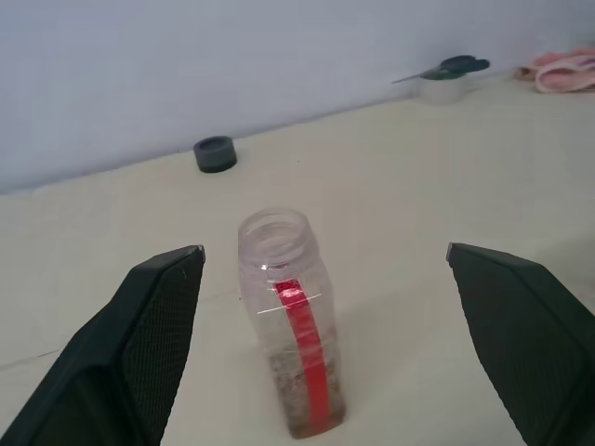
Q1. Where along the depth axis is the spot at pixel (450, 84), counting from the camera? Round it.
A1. ~0.65 meters.

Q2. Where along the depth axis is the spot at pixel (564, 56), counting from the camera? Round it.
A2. ~0.66 meters.

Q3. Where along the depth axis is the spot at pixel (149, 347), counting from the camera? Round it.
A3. ~0.07 meters.

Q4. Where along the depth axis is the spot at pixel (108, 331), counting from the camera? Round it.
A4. ~0.06 meters.

